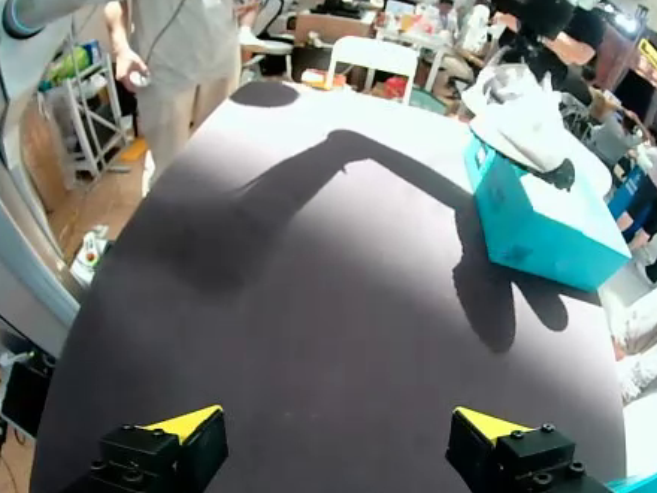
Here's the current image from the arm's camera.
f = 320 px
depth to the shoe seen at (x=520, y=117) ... 28.0 cm
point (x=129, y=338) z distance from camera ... 34.7 cm
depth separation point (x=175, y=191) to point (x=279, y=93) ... 31.2 cm
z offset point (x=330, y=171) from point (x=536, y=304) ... 14.0 cm
